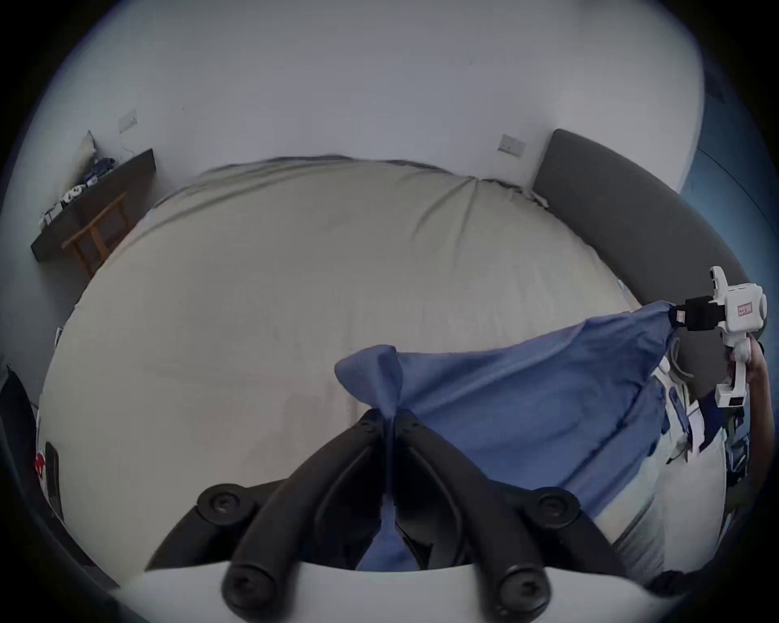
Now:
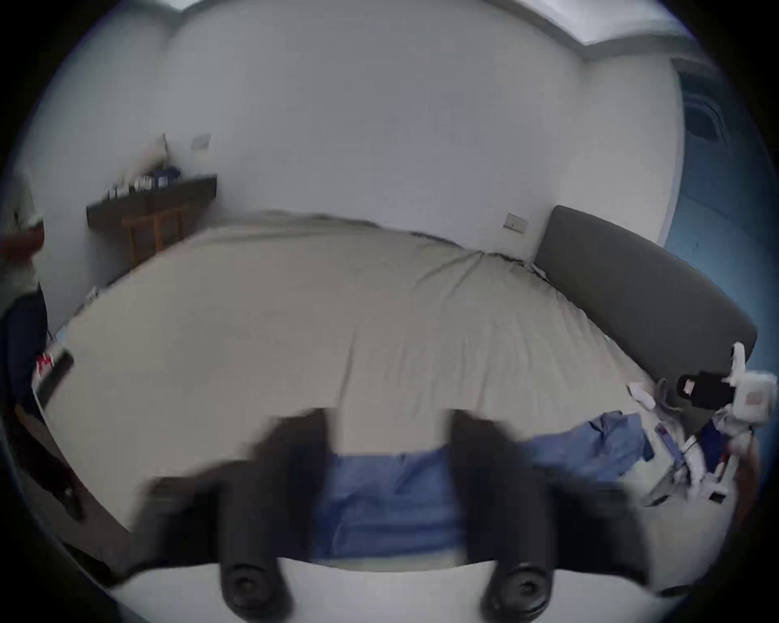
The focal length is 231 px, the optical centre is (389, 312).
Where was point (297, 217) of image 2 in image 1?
[251, 167]
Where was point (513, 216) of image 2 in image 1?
[508, 138]
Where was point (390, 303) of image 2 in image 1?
[385, 271]
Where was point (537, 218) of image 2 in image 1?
[536, 140]
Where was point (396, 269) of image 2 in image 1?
[383, 215]
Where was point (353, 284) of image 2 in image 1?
[329, 250]
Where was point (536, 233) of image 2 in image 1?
[534, 157]
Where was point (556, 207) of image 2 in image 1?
[556, 131]
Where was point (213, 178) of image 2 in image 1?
[149, 153]
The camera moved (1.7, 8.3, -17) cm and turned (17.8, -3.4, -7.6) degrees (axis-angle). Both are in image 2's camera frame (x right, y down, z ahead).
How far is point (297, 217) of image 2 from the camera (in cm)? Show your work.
In image 1: (251, 167)
Lens distortion: too large to triangulate
Depth ≈ 118.5 cm
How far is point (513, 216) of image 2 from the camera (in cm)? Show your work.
In image 1: (508, 138)
Lens distortion: too large to triangulate
Depth ≈ 130.4 cm
